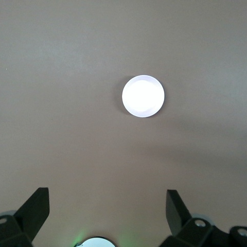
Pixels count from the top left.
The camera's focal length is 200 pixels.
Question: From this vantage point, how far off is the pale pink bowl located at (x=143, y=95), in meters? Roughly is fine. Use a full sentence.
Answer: The z-distance from the camera to the pale pink bowl located at (x=143, y=95) is 0.60 m.

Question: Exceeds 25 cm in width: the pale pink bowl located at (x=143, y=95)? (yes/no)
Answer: no

